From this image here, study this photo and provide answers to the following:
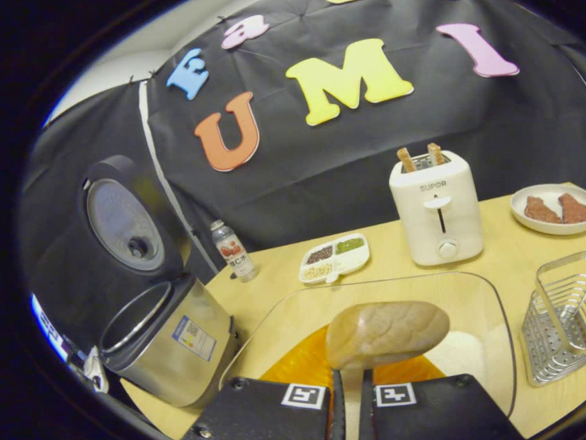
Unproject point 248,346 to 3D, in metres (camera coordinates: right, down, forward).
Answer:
(-0.087, 0.228, 0.310)

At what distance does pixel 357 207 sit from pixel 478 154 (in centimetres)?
41.6

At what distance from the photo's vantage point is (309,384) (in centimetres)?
7.1

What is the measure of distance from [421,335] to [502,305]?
0.208m

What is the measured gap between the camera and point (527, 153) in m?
0.334

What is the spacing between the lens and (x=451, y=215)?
0.791 ft

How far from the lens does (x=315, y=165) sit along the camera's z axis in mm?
686

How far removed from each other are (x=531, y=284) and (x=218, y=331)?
43.2 cm

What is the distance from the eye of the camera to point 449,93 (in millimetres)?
409

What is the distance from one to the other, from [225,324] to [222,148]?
26.88 inches

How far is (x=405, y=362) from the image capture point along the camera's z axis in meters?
0.076

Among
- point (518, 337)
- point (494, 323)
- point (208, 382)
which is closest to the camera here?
point (518, 337)

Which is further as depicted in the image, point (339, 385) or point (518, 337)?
point (518, 337)

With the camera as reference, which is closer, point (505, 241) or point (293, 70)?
point (505, 241)

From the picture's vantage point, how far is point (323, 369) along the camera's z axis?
0.270ft

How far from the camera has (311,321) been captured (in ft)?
1.035

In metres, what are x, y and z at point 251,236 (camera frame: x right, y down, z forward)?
(-0.158, 0.066, 0.841)

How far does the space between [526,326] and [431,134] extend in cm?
57.3

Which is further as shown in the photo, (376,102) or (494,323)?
(376,102)

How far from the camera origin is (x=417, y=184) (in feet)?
0.841

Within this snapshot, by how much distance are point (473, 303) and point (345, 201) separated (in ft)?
1.742

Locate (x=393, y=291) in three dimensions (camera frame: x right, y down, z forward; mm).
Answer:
(145, 121, 291)

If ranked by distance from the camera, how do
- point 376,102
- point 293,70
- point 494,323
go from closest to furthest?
point 494,323
point 376,102
point 293,70
